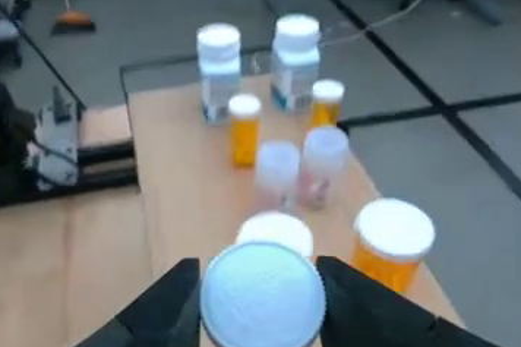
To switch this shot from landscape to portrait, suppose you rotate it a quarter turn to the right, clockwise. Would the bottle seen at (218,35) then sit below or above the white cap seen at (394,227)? above
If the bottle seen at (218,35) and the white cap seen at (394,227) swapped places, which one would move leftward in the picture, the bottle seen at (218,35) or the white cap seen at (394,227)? the white cap
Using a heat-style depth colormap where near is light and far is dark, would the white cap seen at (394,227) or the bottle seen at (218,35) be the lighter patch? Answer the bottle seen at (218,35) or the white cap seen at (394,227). the white cap
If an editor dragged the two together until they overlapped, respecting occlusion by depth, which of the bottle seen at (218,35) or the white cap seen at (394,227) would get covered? the bottle
